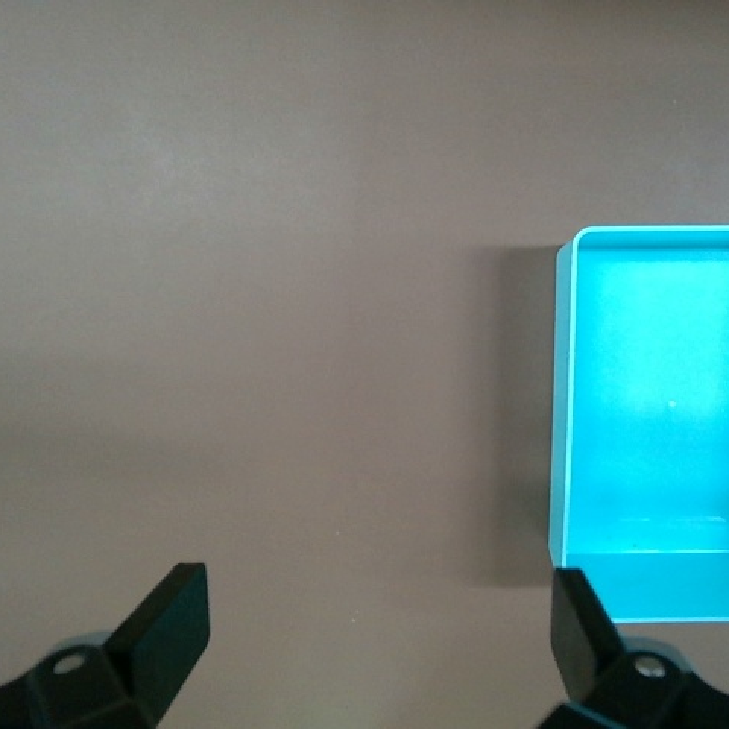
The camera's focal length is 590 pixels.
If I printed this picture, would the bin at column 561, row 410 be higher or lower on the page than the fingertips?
higher
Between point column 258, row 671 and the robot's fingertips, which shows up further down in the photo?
point column 258, row 671
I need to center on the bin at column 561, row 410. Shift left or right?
right
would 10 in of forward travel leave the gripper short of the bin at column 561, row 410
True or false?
true
